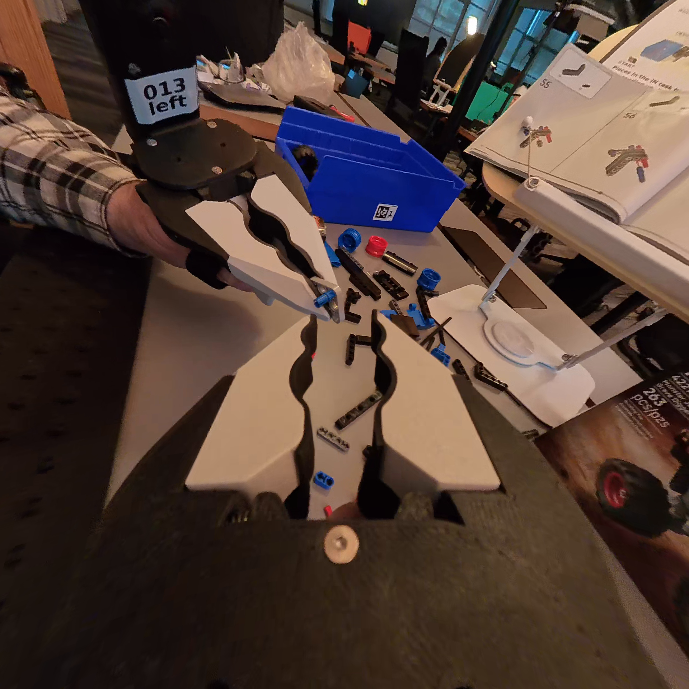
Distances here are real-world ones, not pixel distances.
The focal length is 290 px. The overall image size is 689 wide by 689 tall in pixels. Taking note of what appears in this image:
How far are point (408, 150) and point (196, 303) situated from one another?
1.901 feet

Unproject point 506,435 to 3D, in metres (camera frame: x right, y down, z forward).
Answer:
(0.041, 0.023, 0.074)

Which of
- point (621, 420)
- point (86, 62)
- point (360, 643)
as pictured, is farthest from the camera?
point (86, 62)

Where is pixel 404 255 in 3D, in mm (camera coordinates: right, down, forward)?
(103, -152, 494)

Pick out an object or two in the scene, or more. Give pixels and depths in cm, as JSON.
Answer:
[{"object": "instruction booklet", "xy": [596, 130], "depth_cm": 28.4}, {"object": "blue bin", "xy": [365, 179], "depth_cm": 44.0}, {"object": "beam", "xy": [333, 304], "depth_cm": 16.3}, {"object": "white stand", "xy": [514, 335], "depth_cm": 40.8}]

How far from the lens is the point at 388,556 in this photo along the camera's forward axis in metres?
0.05

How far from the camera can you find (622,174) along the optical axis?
25.7cm

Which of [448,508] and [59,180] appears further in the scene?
[59,180]

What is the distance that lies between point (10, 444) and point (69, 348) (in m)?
0.07

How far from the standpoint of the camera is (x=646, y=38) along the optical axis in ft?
0.98

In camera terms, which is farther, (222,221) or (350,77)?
(350,77)

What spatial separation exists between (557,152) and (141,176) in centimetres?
37.1

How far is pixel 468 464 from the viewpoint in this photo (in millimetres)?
67

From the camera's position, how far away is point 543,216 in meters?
0.30

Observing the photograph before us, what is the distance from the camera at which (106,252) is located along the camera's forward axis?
28.0cm

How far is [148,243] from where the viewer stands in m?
0.23

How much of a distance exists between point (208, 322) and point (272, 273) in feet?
0.52

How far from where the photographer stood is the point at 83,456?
0.572 feet
